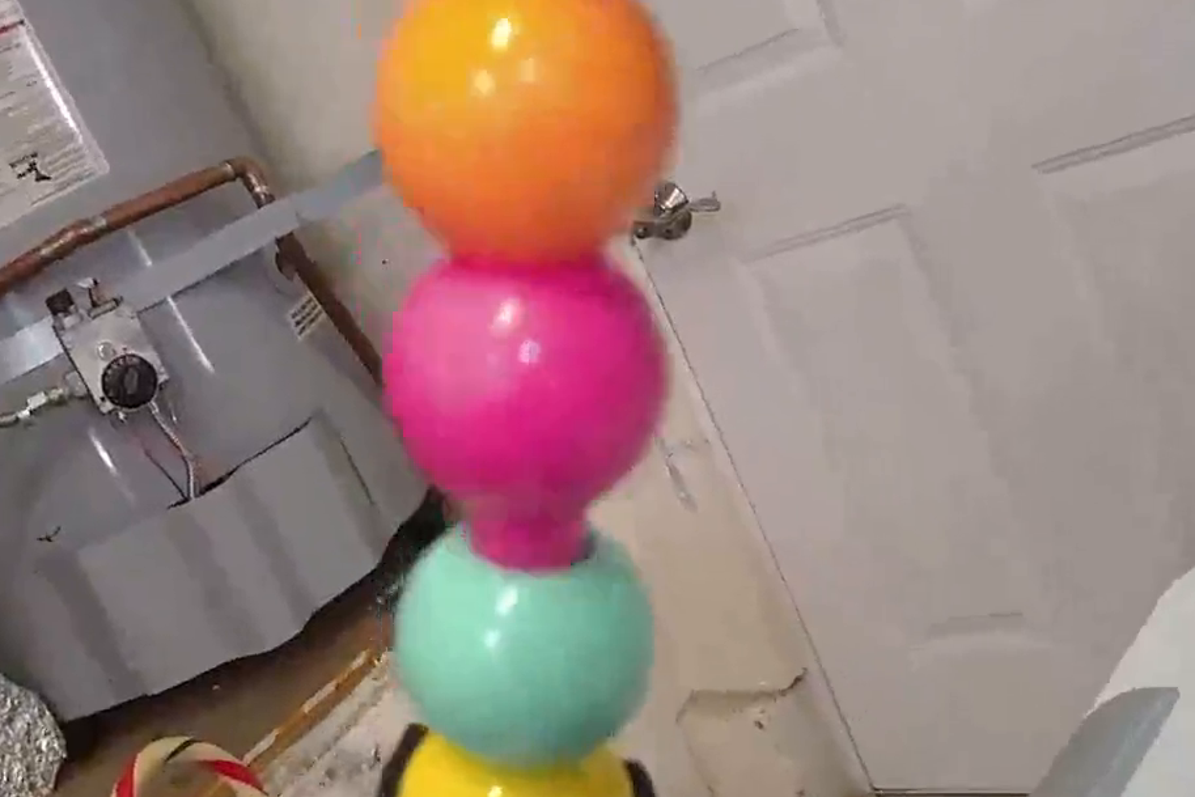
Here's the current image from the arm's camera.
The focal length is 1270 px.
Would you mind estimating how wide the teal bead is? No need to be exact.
about 2cm
